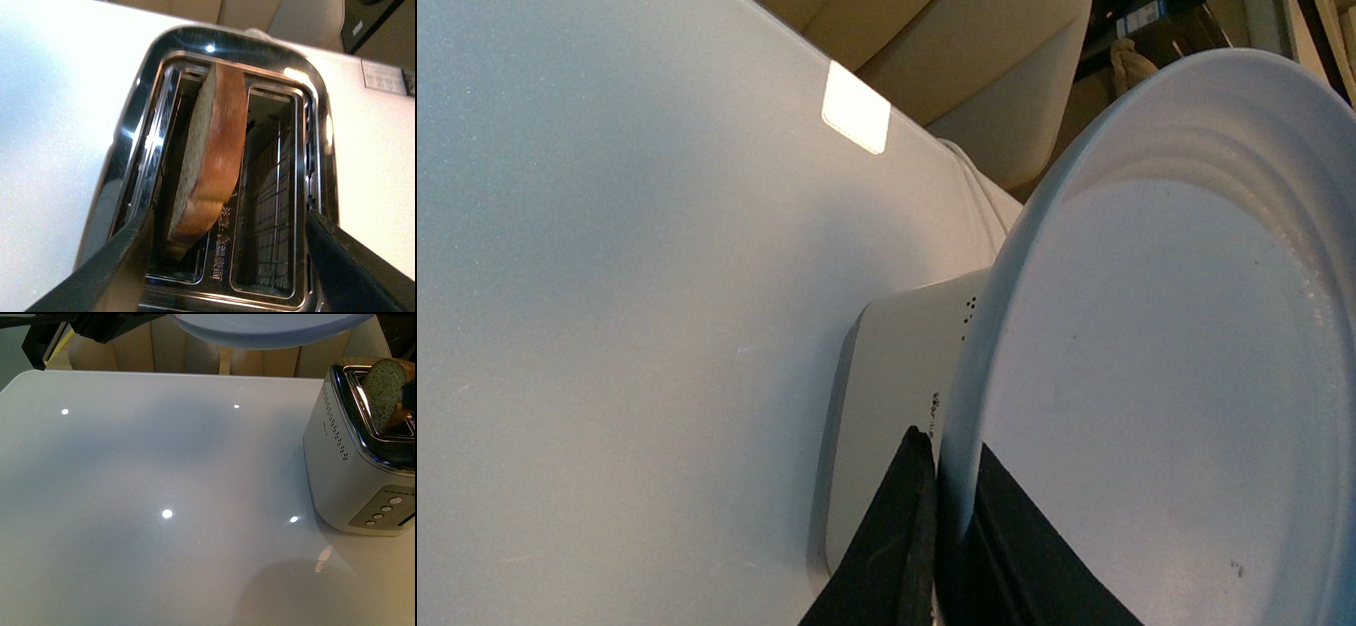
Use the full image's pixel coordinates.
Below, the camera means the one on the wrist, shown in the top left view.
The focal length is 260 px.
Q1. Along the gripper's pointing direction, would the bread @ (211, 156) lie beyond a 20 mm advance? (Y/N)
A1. Y

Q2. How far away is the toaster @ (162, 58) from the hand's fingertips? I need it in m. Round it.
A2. around 0.14 m

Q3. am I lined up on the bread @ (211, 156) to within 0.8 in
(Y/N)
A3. Y

